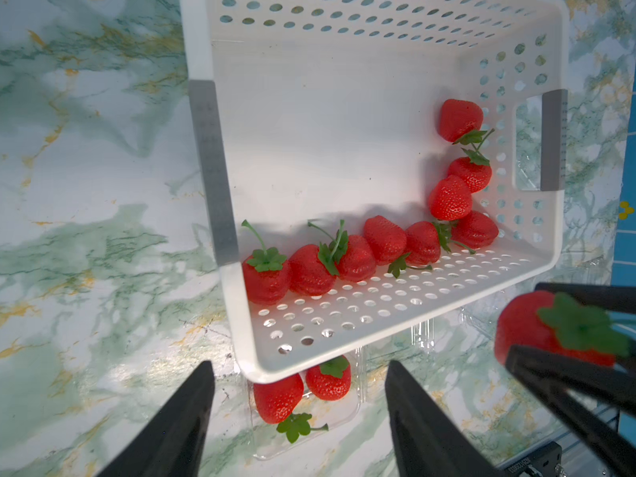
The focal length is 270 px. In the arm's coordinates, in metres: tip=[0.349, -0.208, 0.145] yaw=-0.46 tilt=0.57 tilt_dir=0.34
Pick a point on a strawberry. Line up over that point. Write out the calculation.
Strawberry: pixel (328, 378)
Spot straight below the gripper: (255, 322)
Error right in the image ≈ 0.078 m
Error up in the image ≈ -0.080 m
Image right, in the arm's axes = (cos(yaw), sin(yaw)) = (cos(-0.46), sin(-0.46)) = (0.896, -0.444)
Image up, in the arm's axes = (-sin(yaw), cos(yaw)) = (0.444, 0.896)
Move = error right · image right + error up · image up = 0.078 · (0.896, -0.444) + (-0.080) · (0.444, 0.896) = (0.034, -0.106) m
Target = tip + move = (0.349, -0.208) + (0.034, -0.106) = (0.383, -0.314) m
Length of the move = √(0.034² + (-0.106)²) = 0.111 m
Already lined up (within 0.02 m)? 0.111 ≥ 0.02, so no
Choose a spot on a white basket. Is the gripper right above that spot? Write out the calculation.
White basket: pixel (326, 101)
Spot straight below the gripper: (255, 322)
Error right in the image ≈ 0.085 m
Error up in the image ≈ 0.140 m
Image right, in the arm's axes = (cos(yaw), sin(yaw)) = (cos(-0.46), sin(-0.46)) = (0.896, -0.444)
Image up, in the arm's axes = (-sin(yaw), cos(yaw)) = (0.444, 0.896)
Move = error right · image right + error up · image up = 0.085 · (0.896, -0.444) + 0.140 · (0.444, 0.896) = (0.138, 0.088) m
Target = tip + move = (0.349, -0.208) + (0.138, 0.088) = (0.487, -0.120) m
Length of the move = √(0.138² + 0.088²) = 0.164 m
Lined up (within 0.02 m)? 0.164 ≥ 0.02, so no
